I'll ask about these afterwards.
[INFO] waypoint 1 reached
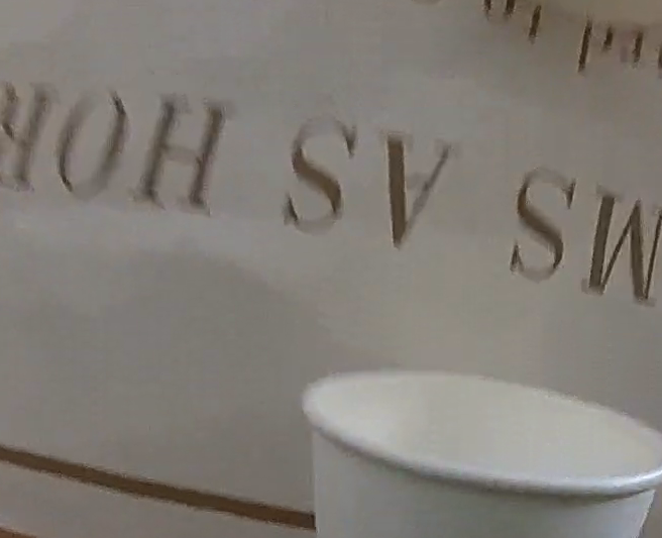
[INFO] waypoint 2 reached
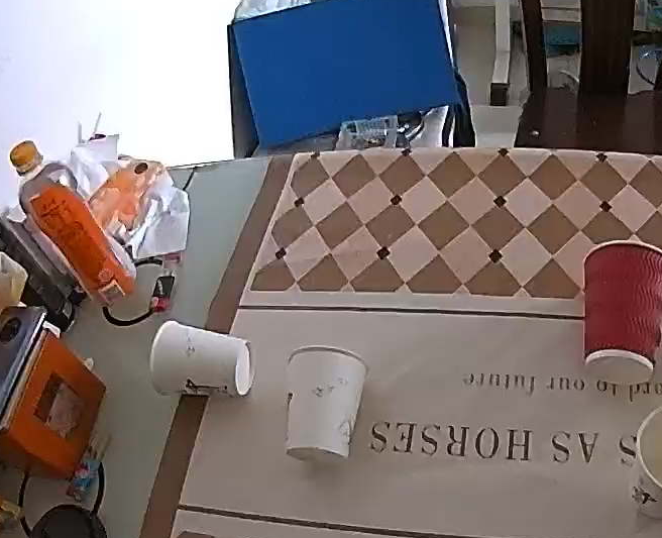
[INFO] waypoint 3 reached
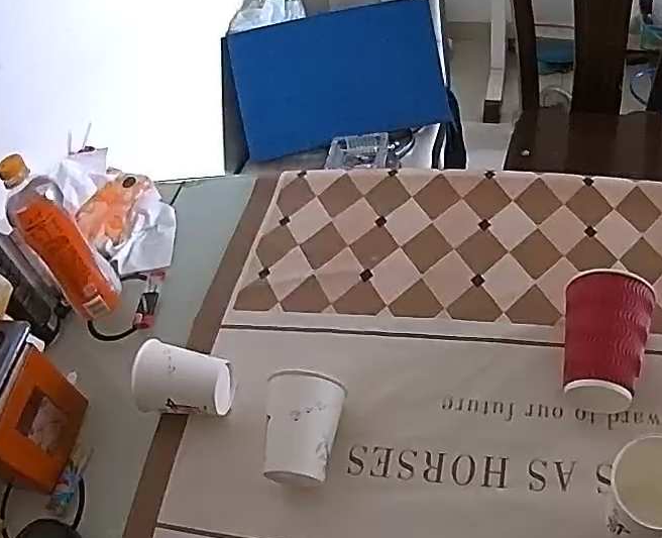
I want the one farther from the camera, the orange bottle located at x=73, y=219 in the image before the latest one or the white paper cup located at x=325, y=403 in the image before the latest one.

the orange bottle

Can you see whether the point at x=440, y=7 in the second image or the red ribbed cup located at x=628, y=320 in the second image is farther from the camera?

the point at x=440, y=7 in the second image

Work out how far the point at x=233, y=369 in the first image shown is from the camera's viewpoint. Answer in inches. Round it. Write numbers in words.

six inches

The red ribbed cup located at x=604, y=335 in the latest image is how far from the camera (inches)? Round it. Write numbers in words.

nineteen inches

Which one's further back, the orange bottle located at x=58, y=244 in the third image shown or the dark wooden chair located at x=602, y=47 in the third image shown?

the dark wooden chair

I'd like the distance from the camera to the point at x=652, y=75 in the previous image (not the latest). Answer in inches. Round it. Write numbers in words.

sixty-six inches

